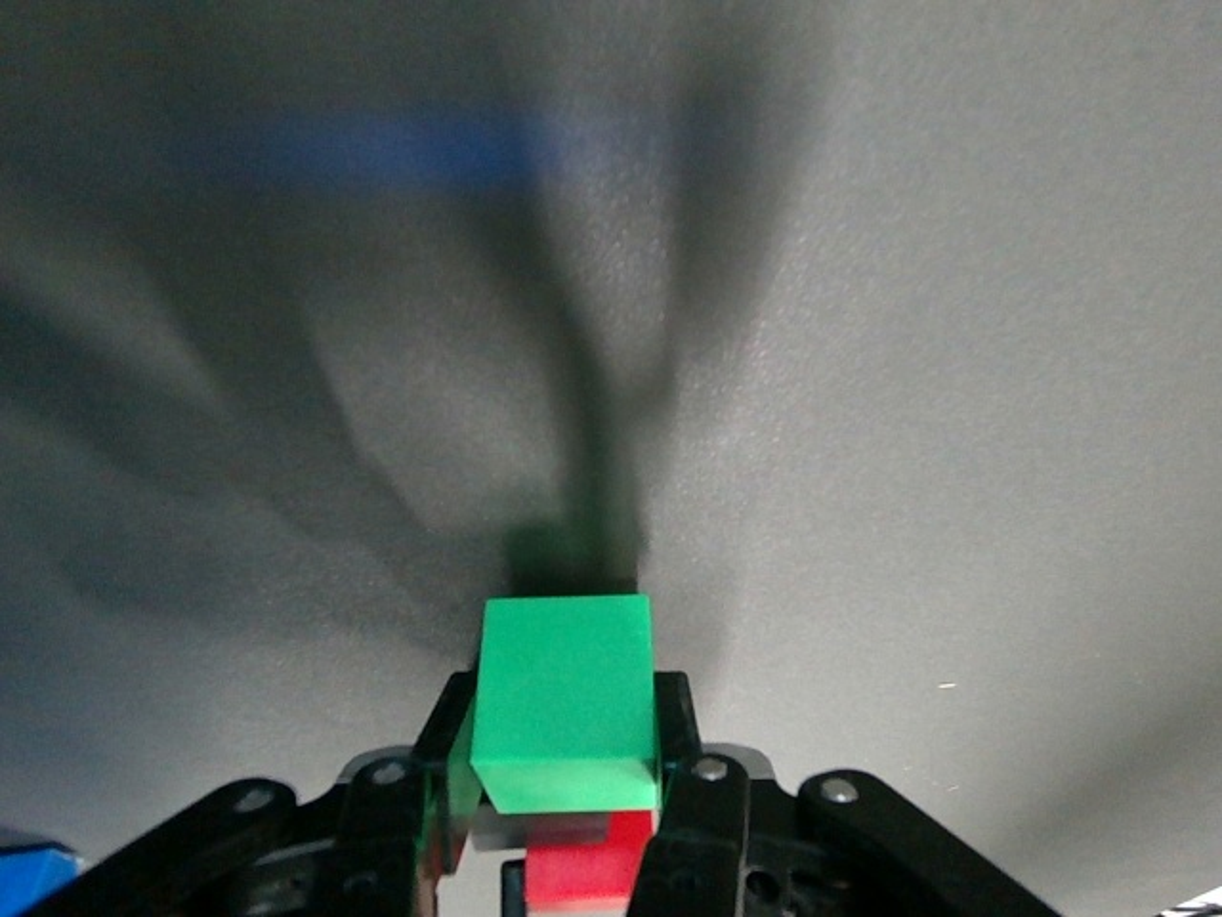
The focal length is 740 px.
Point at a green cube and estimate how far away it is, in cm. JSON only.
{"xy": [566, 736], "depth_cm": 13.2}
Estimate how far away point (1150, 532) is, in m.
0.17
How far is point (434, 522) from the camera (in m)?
0.15
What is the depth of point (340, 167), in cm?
9.5
